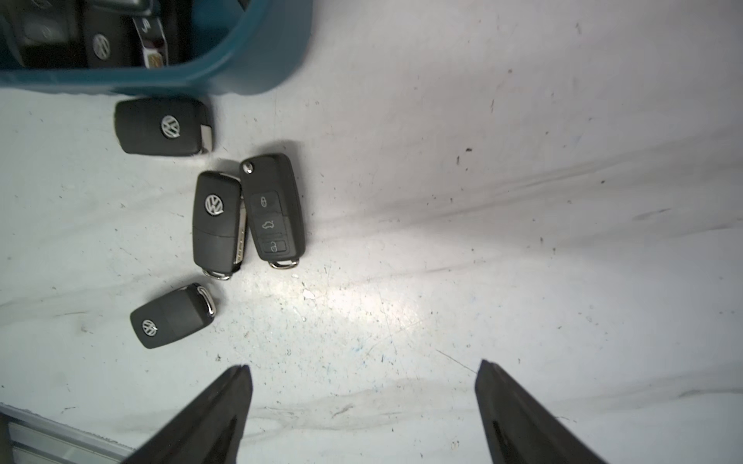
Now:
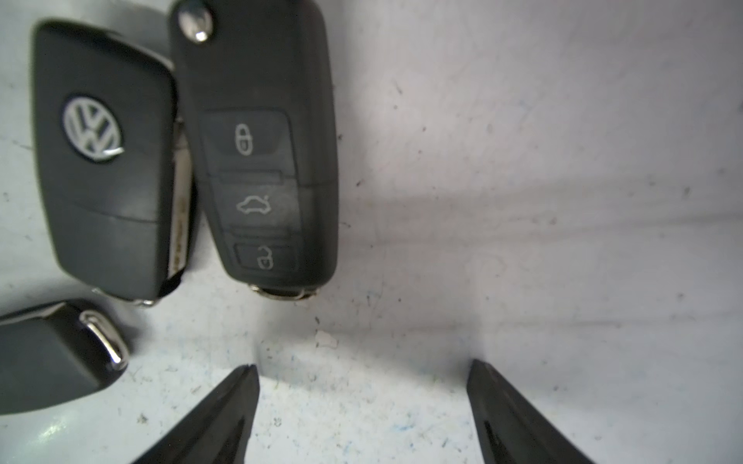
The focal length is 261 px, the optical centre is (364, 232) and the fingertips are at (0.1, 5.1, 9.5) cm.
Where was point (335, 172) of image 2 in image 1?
[299, 210]
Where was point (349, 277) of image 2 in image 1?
[315, 258]
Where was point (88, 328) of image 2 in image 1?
[200, 294]
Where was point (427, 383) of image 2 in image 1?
[363, 316]
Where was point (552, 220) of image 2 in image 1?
[398, 220]
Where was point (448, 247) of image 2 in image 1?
[356, 238]
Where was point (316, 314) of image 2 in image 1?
[302, 280]
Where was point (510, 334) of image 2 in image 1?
[397, 281]
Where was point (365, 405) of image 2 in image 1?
[334, 335]
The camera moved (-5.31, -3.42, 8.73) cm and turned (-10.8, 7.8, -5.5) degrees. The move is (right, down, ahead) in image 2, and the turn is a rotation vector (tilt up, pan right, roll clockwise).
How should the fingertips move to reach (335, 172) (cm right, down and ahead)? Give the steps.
Same point in image 1: (299, 210)
Lens distortion: small
Corrected for the turn = (299, 210) rotated by (10.8, -7.8, 5.5) degrees = (261, 148)
Disparity in x = 261 - 335 = -74 px
Pixels from centre = 261 - 364 = -103 px
Depth = (focal length × move right - pixels from centre × move ahead) / disparity = (261 × (-5.31) - (-103) × 8.73) / (-74) = (-1385.91 - (-899.19)) / (-74) = -486.72 / (-74) = 6.6 cm
Right of the camera = (x - centre x) × depth / focal length = (335 - 364) × 6.6 / 261 = -0.7 cm
Down from the camera = (y - centre y) × depth / focal length = (172 - 232) × 6.6 / 261 = -1.5 cm
From the fingertips = (right, down, depth) - fingertips = (-0.7, -1.5, 6.6) - (0.1, 5.1, 9.5) = (-0.8, -6.6, -2.9) cm
Is that point where the fingertips would close? no
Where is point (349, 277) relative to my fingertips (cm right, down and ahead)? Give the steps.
Same point in image 1: (315, 258)
Lens distortion: small
Corrected for the turn = (315, 258) rotated by (10.8, -7.8, 5.5) degrees = (277, 202)
Disparity in y = 202 - 277 = -75 px
Pixels from centre = 202 - 232 = -30 px
Depth = (focal length × move down - pixels from centre × move ahead) / disparity = (261 × (-3.42) - (-30) × 8.73) / (-75) = (-892.62 - (-261.9)) / (-75) = -630.72 / (-75) = 8.4 cm
Right of the camera = (x - centre x) × depth / focal length = (349 - 364) × 8.4 / 261 = -0.5 cm
Down from the camera = (y - centre y) × depth / focal length = (277 - 232) × 8.4 / 261 = 1.4 cm
From the fingertips = (right, down, depth) - fingertips = (-0.5, 1.4, 8.4) - (0.1, 5.1, 9.5) = (-0.6, -3.7, -1.1) cm
Is that point where the fingertips would close? no
